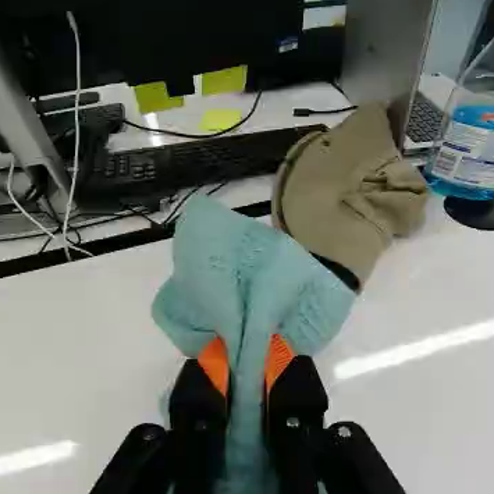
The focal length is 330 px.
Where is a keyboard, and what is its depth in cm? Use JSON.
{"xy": [142, 173], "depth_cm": 49.8}
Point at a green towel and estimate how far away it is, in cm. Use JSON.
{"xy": [245, 284], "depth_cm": 15.8}
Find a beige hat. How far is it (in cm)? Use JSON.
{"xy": [349, 195], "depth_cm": 44.1}
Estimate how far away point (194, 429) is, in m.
0.123
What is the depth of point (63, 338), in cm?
36.6
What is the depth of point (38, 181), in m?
0.444
